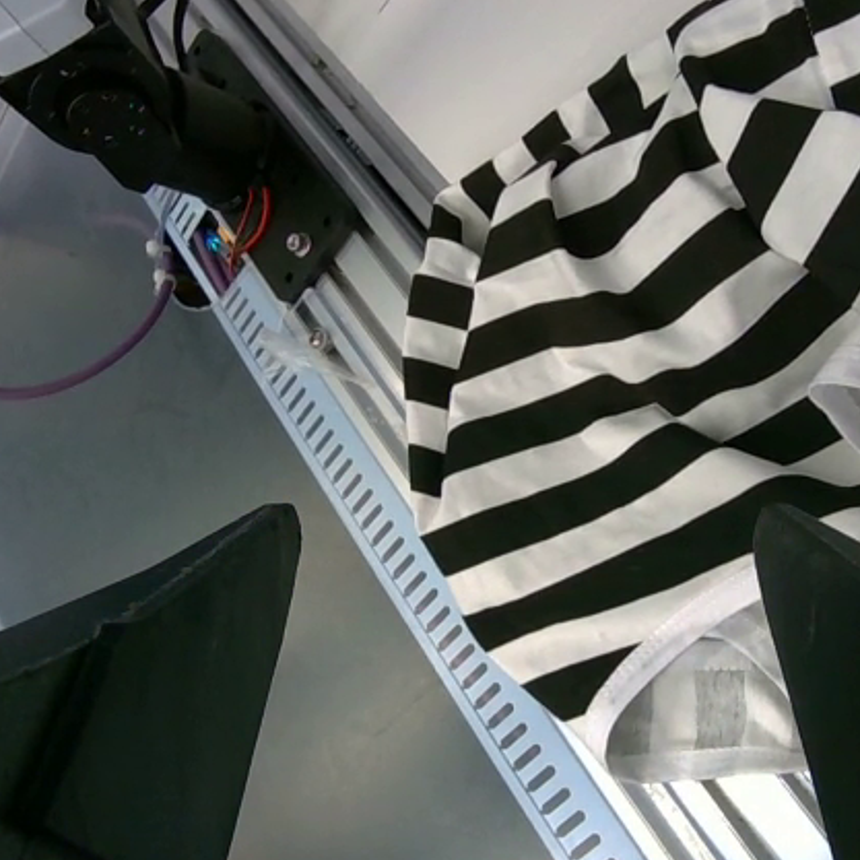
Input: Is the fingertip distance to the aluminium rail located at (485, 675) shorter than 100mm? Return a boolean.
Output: False
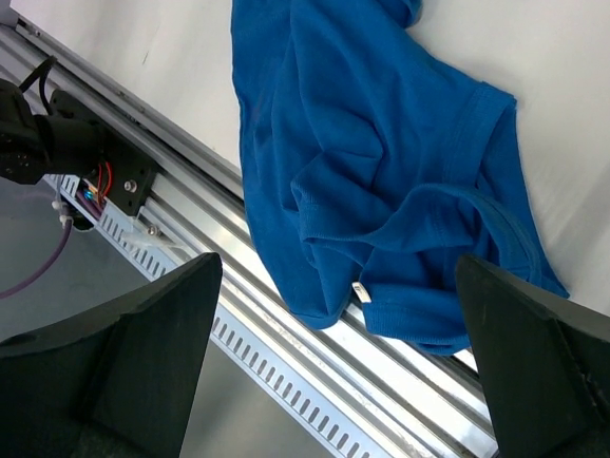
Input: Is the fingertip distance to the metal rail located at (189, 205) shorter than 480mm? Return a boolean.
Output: True
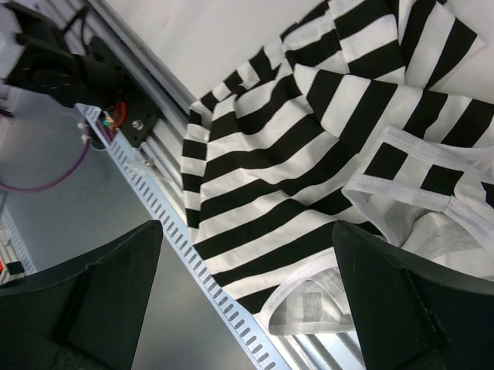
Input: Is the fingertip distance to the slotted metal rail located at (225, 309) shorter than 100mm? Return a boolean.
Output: False
